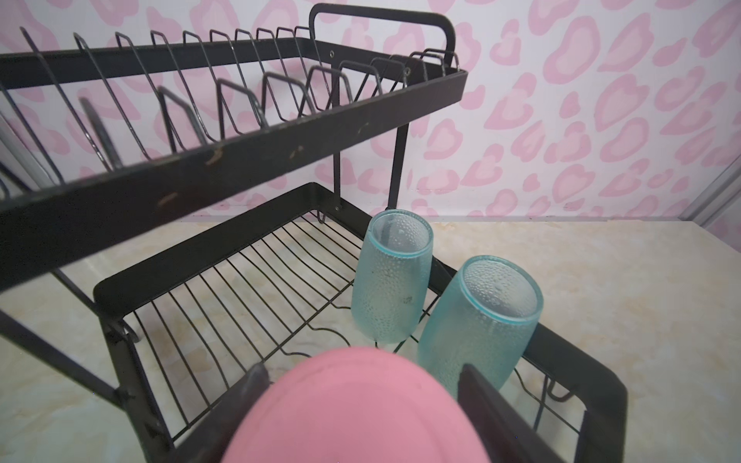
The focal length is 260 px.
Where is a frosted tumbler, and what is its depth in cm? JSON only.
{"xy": [392, 274], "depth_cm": 21.8}
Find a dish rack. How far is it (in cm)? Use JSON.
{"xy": [251, 283], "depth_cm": 32.6}
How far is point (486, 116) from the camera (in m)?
0.398
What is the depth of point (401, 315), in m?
0.246
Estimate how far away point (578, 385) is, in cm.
24.1
